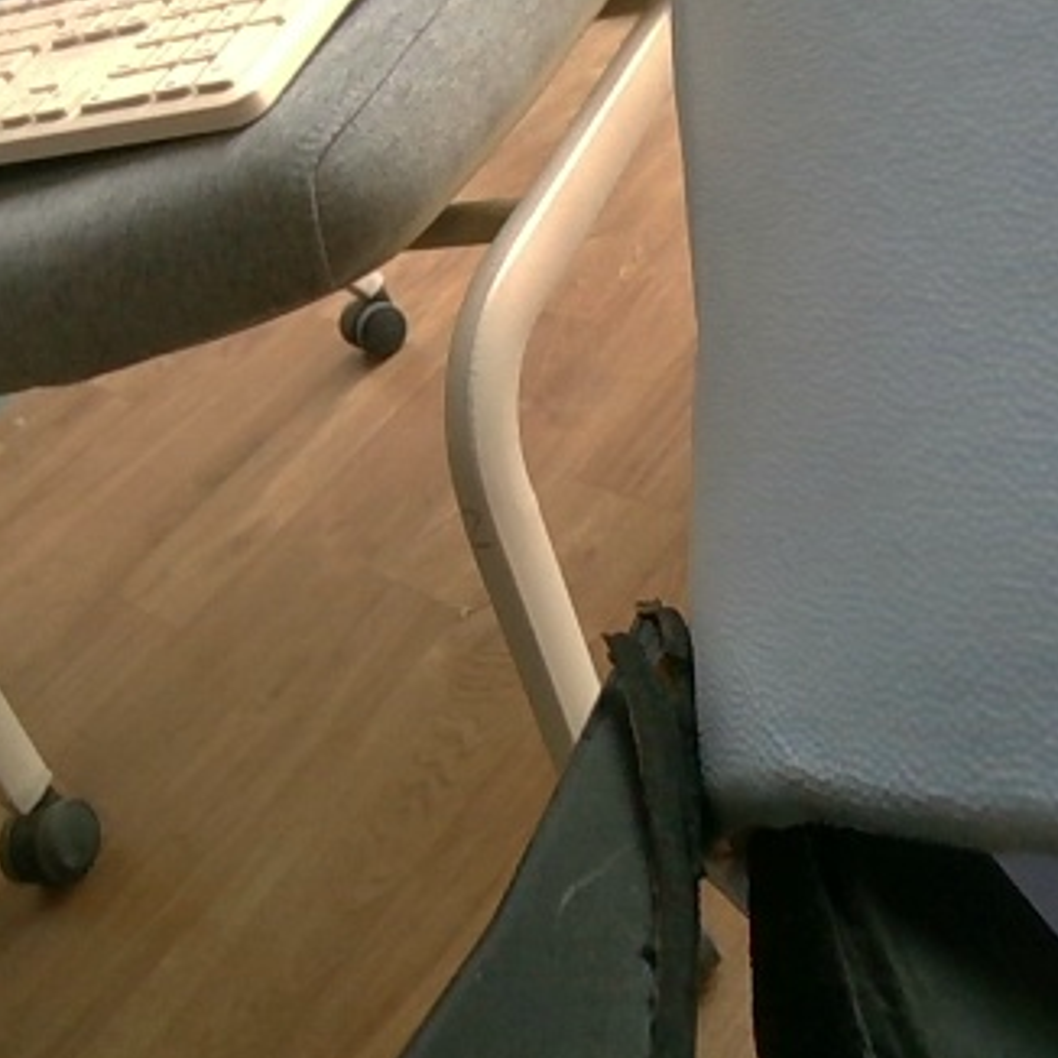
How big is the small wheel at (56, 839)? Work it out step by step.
Real span ≈ 6.3 cm
Endpoints: (0, 830), (99, 847)
Span in pixels = √((99 − 0)² + (847 − 830)²) = 100 px
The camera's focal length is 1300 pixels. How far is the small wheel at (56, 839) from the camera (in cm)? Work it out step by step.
Distance from the camera = focal length × real span ÷ span in pixels = 1300 × 6.3 ÷ 100 = 81.9 cm
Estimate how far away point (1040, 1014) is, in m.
0.06
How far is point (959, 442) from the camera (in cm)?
6.8
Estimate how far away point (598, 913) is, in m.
0.07
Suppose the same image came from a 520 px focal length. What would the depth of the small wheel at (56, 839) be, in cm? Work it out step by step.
Distance from the camera = focal length × real span ÷ span in pixels = 520 × 6.3 ÷ 100 = 32.8 cm
